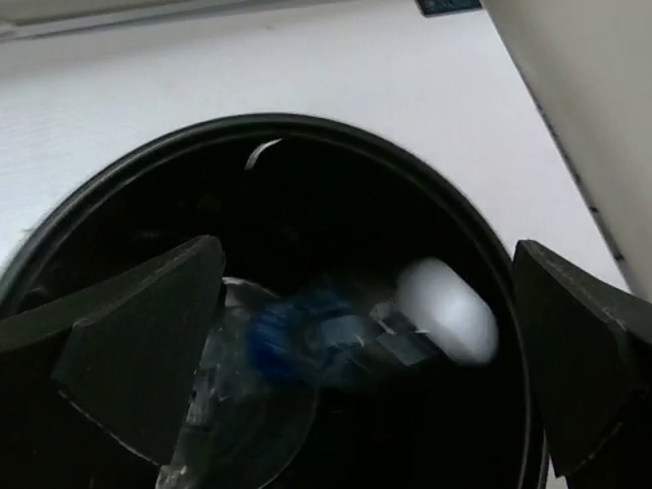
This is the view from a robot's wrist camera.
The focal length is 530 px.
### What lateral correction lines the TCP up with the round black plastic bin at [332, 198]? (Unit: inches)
Left by 0.9 inches

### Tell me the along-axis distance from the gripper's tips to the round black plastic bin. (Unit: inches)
Approx. 4.0 inches

